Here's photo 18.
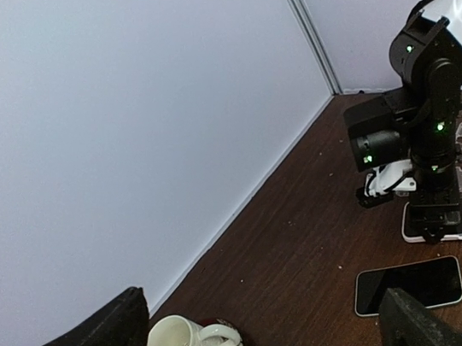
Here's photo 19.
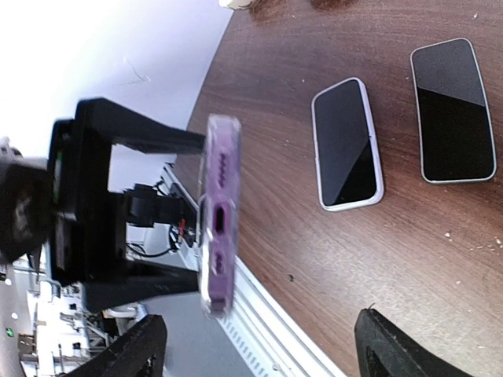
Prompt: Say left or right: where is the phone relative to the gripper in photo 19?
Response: Right.

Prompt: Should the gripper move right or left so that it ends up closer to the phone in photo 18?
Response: Right.

